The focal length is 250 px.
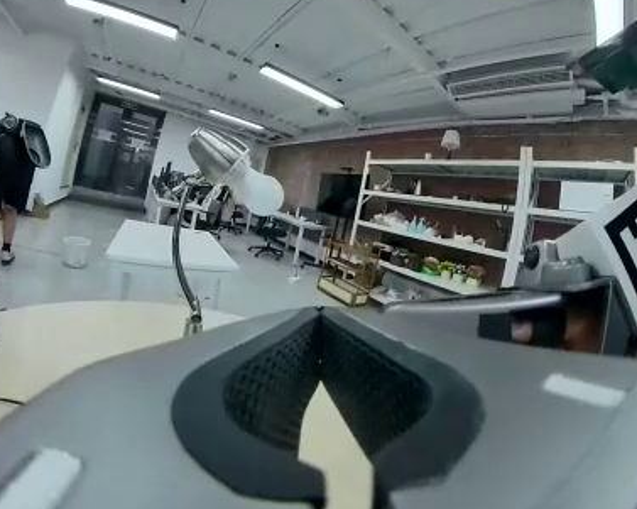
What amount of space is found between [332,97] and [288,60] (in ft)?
2.546

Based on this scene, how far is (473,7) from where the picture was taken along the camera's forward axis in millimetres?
1175

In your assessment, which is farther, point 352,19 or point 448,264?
point 448,264

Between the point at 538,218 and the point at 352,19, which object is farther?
the point at 538,218

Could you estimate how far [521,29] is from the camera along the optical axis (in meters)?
1.215

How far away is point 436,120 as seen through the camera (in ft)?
9.986

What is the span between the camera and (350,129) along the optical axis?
4449mm

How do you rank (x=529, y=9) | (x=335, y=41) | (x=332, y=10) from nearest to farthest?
1. (x=529, y=9)
2. (x=332, y=10)
3. (x=335, y=41)

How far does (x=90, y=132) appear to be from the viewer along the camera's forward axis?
12.487ft

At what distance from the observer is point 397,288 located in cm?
344.2

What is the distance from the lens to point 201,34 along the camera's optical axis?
2193mm

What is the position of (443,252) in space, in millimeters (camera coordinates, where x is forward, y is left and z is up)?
(3079, -1575, -30)

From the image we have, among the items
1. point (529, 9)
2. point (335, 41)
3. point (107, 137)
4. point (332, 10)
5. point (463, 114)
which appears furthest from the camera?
point (107, 137)

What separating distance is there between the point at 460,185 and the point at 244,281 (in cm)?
306.2

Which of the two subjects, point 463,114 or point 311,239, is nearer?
point 463,114

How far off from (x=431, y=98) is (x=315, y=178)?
2.936m

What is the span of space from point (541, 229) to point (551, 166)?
2.659 ft

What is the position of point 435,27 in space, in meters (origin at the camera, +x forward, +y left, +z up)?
(1.537, -1.074, 1.930)

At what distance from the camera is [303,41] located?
214.4 centimetres

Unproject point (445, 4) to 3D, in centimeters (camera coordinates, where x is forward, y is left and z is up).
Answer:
(123.2, -103.8, 187.8)

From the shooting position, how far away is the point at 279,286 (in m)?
3.435

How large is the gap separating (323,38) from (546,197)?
300.3cm

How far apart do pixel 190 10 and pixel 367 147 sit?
3.422 meters
